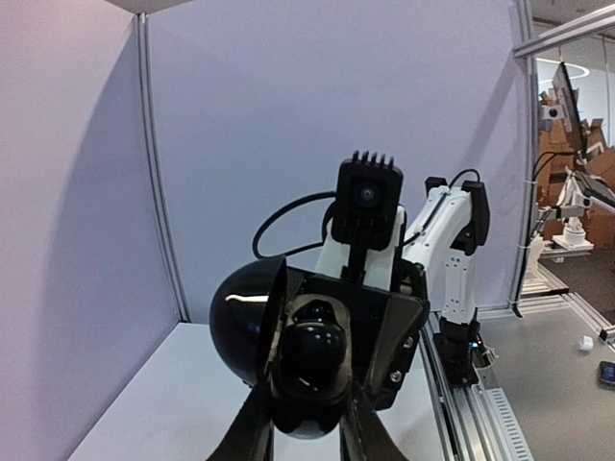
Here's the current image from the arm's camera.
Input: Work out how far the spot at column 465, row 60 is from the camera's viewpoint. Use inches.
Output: The camera is 26.7 in from the spot at column 465, row 60.
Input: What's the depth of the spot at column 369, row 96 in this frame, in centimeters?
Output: 74.3 cm, roughly.
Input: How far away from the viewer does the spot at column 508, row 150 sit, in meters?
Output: 0.725 m or so.
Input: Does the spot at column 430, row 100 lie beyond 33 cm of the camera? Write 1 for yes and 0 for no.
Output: 1
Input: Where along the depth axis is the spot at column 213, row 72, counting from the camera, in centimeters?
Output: About 77.6 cm from the camera.
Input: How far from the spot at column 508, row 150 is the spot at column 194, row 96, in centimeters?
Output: Roughly 84.5 cm.
